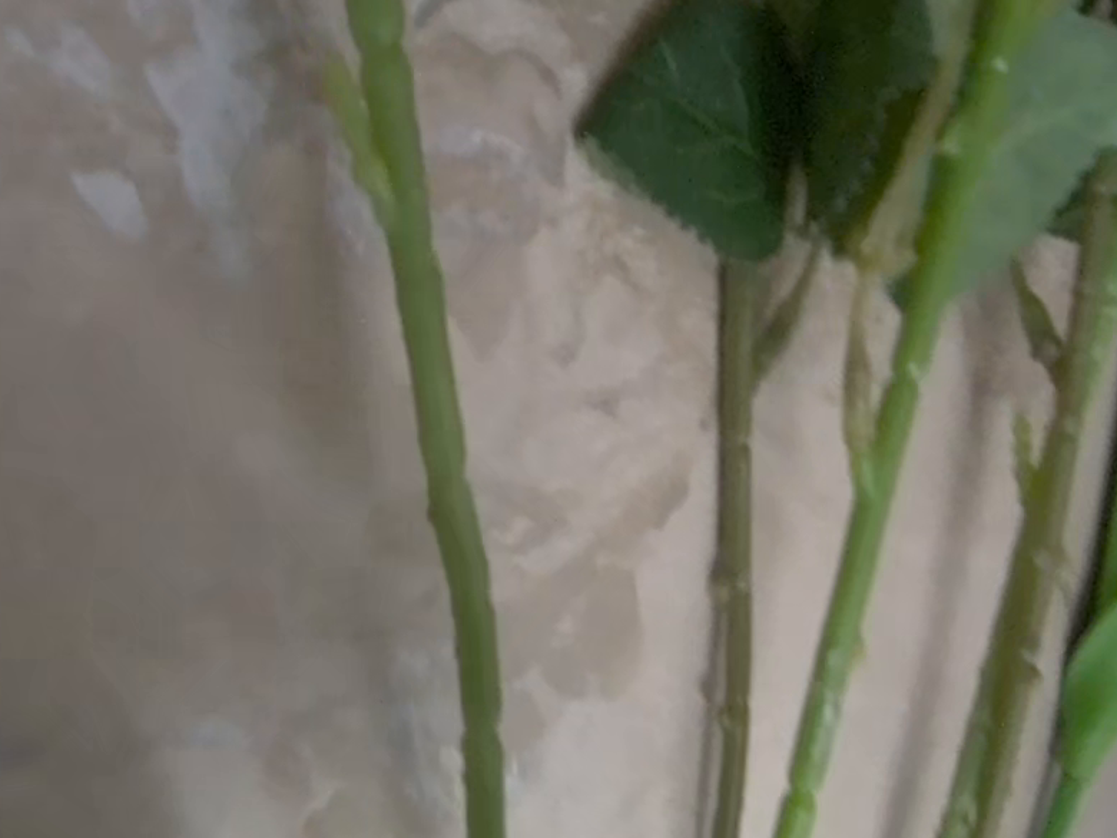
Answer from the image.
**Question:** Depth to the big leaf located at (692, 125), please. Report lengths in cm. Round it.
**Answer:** 13 cm

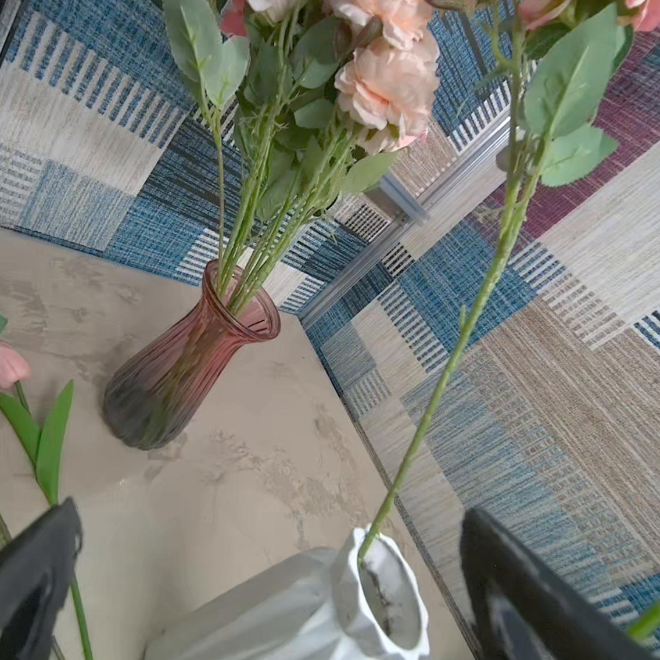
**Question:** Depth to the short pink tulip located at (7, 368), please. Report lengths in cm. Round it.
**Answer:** 38 cm

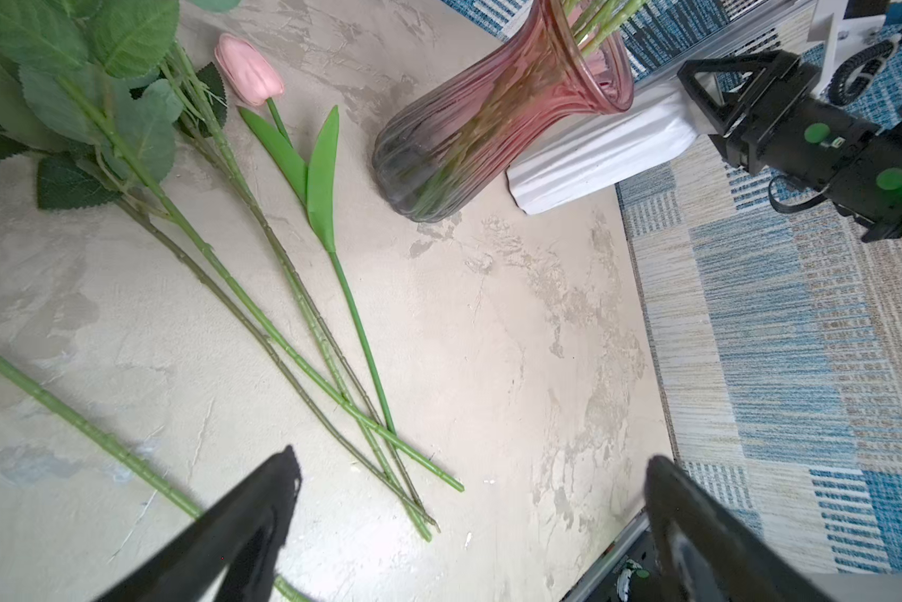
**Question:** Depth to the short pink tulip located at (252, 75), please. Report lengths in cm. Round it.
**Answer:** 26 cm

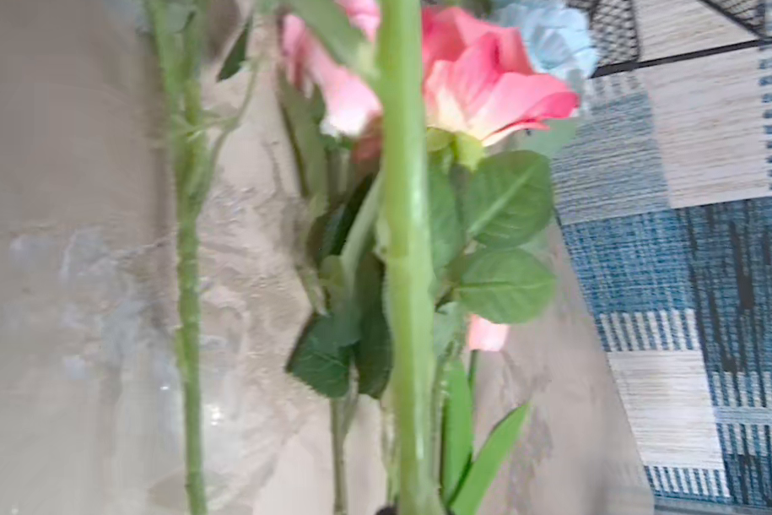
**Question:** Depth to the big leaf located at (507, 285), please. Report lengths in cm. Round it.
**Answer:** 26 cm

